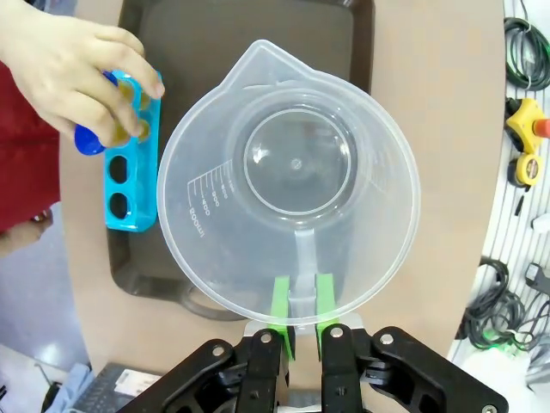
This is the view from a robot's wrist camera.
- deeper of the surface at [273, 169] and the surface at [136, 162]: The surface at [136, 162]
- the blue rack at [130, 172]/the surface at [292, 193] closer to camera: The surface at [292, 193]
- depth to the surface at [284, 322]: 11.0 cm
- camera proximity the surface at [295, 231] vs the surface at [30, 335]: The surface at [295, 231]
